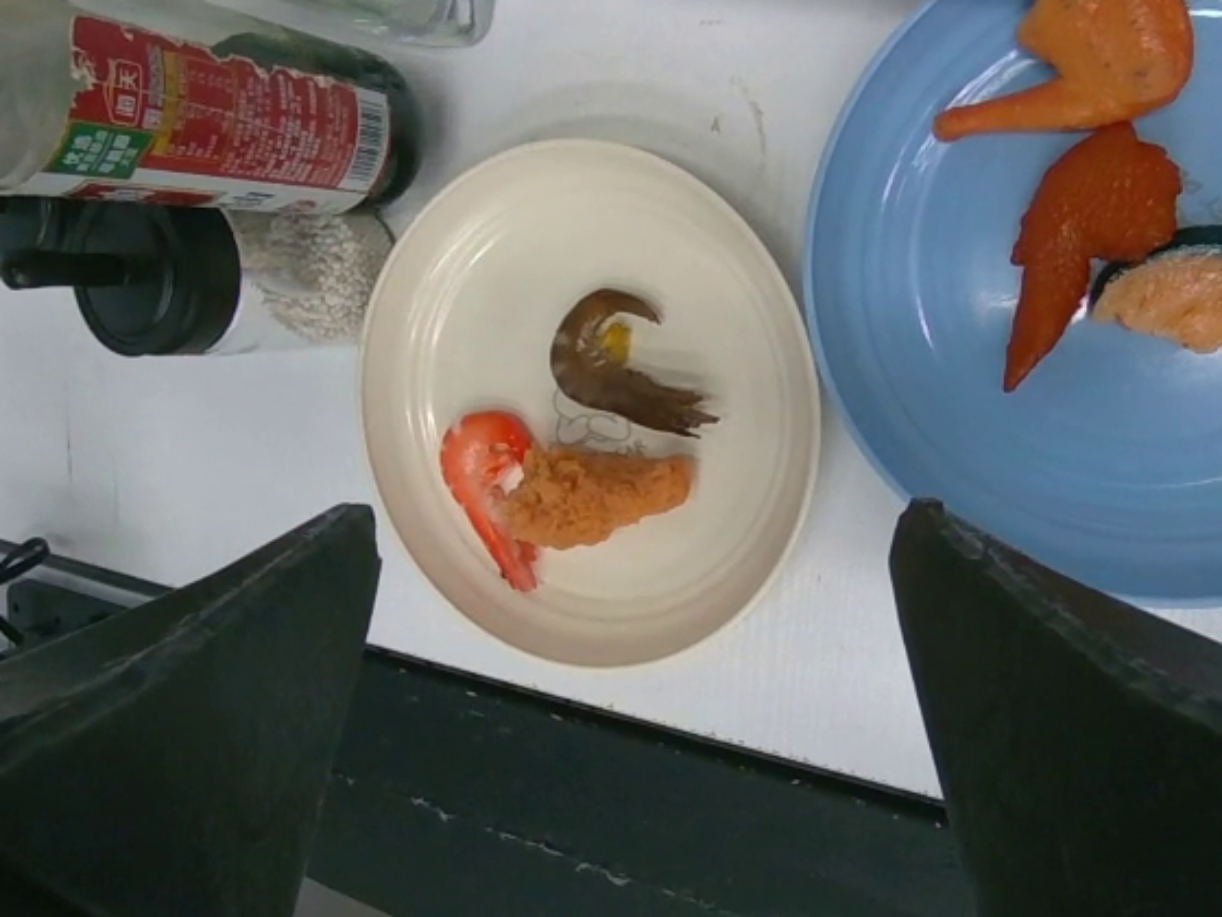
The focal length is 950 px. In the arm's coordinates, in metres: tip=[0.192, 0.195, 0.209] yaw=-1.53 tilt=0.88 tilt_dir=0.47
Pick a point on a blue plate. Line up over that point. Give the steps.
Blue plate: pixel (1216, 479)
Going straight down, the gripper lands at: (891, 409)
Error right in the picture ≈ 0.093 m
Error up in the picture ≈ -0.019 m
Picture right, in the arm's axes = (cos(yaw), sin(yaw)) = (cos(-1.53), sin(-1.53)) = (0.041, -0.999)
Picture up, in the arm's axes = (-sin(yaw), cos(yaw)) = (0.999, 0.041)
Move = error right · picture right + error up · picture up = 0.093 · (0.041, -0.999) + (-0.019) · (0.999, 0.041) = (-0.015, -0.094) m
Target = tip + move = (0.192, 0.195) + (-0.015, -0.094) = (0.177, 0.101) m
Distance to move = √((-0.015)² + (-0.094)²) = 0.095 m
Lined up to begin with (within 0.02 m)? 0.095 ≥ 0.02, so no
